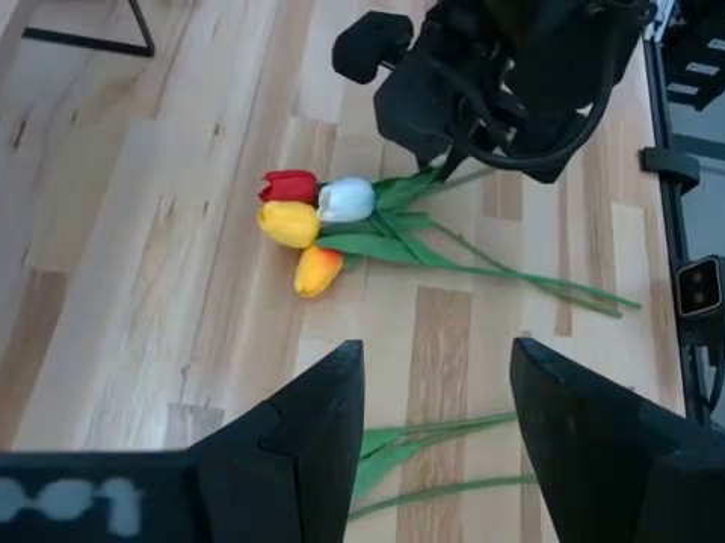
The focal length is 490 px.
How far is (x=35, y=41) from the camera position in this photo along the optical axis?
460mm

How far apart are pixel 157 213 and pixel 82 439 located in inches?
6.94

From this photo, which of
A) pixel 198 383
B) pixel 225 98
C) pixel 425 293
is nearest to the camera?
pixel 198 383

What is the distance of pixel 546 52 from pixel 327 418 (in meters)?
0.213

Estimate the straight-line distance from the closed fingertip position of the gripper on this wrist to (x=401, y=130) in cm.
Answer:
21.1

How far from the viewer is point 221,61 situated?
0.470 m

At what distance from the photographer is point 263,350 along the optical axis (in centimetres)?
37.6

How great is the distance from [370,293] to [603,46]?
0.790ft

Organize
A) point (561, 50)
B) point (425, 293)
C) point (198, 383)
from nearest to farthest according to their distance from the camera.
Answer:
point (561, 50)
point (198, 383)
point (425, 293)

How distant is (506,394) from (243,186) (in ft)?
0.908

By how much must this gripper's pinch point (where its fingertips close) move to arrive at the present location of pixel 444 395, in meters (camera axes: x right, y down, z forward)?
(0.046, 0.076, 0.265)

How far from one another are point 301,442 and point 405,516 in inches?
12.58

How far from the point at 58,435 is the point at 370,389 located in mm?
216

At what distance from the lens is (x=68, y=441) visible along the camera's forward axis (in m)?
0.344

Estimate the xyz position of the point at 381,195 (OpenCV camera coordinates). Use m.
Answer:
(0.017, -0.063, 0.407)

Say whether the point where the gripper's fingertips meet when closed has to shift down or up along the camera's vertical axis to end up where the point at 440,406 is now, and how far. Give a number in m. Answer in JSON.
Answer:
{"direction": "down", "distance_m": 0.083}

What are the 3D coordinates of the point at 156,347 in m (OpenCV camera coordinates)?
(-0.151, 0.056, 0.371)

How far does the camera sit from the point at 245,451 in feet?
0.199

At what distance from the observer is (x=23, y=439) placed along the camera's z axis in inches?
13.49

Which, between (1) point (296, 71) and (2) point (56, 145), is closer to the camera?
(2) point (56, 145)

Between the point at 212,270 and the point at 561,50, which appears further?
the point at 212,270

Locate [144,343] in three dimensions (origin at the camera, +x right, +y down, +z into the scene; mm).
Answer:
(-160, 53, 371)

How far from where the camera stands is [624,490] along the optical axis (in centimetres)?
6.1

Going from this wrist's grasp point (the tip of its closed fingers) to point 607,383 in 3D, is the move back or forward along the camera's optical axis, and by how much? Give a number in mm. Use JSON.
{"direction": "back", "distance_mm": 30}

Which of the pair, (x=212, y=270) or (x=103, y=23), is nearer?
(x=212, y=270)

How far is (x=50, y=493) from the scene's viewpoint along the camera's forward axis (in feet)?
0.120

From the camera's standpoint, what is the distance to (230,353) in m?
0.373
